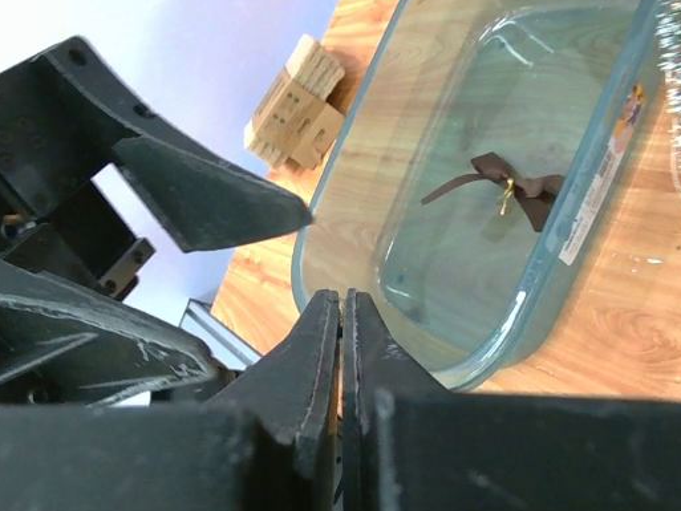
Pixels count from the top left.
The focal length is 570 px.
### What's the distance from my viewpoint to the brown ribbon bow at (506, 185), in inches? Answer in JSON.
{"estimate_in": 17.9}

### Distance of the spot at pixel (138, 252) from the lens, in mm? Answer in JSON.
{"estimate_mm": 253}

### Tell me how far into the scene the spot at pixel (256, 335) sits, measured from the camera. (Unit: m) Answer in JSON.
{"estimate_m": 0.676}

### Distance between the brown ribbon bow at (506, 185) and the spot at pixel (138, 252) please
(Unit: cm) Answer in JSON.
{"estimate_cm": 30.6}

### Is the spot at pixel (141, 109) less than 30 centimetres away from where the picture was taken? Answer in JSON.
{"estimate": true}

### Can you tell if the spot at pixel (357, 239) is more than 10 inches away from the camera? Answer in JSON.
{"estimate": true}

